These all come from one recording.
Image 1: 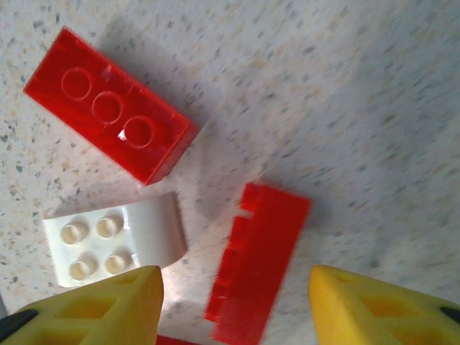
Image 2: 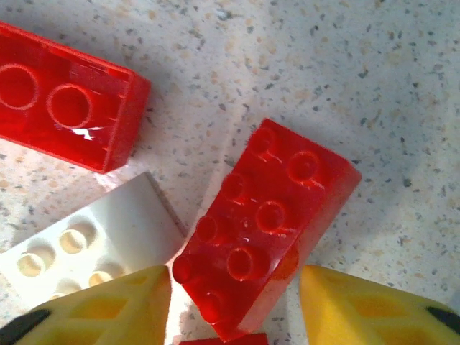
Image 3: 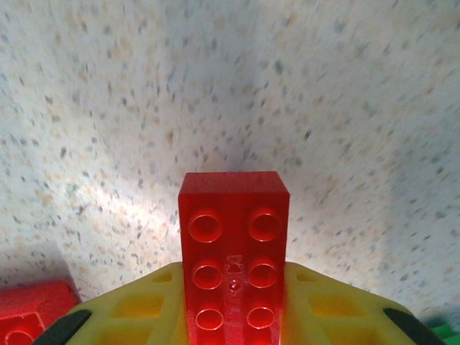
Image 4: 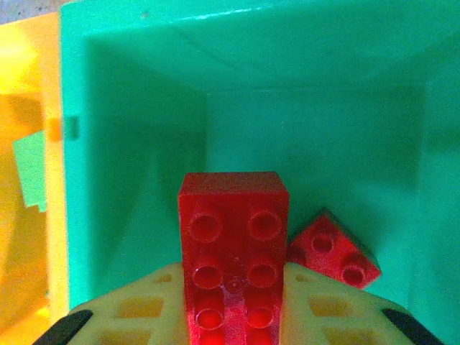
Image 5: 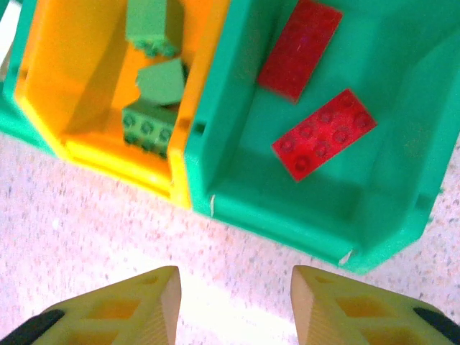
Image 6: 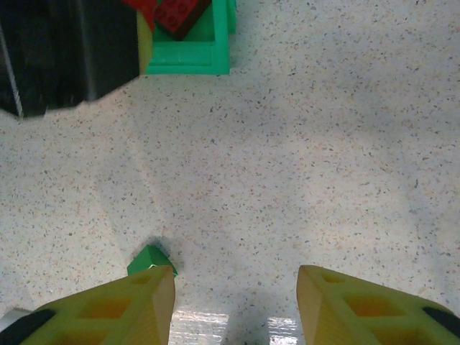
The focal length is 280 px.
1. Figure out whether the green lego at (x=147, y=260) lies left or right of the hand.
Left.
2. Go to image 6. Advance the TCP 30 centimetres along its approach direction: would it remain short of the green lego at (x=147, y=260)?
Nope.
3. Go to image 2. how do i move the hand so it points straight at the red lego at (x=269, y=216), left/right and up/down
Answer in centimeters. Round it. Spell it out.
Right by one centimetre; up by three centimetres.
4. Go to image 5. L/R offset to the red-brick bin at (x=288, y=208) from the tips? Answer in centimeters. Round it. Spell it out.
Right by four centimetres.
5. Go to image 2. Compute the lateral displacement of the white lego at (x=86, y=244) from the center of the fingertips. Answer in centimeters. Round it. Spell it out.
Left by five centimetres.
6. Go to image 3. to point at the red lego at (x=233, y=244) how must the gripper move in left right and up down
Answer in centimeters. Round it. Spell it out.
Left by zero centimetres; up by two centimetres.
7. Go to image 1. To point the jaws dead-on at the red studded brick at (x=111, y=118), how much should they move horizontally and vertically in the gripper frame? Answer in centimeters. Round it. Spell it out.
Left by five centimetres; up by four centimetres.
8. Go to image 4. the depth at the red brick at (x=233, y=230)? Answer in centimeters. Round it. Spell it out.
Eight centimetres.
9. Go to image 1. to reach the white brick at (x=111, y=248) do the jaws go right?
Nope.
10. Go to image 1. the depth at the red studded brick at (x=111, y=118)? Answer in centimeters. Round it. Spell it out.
Twelve centimetres.
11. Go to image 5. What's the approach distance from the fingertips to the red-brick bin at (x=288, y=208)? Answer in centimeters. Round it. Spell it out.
Nine centimetres.
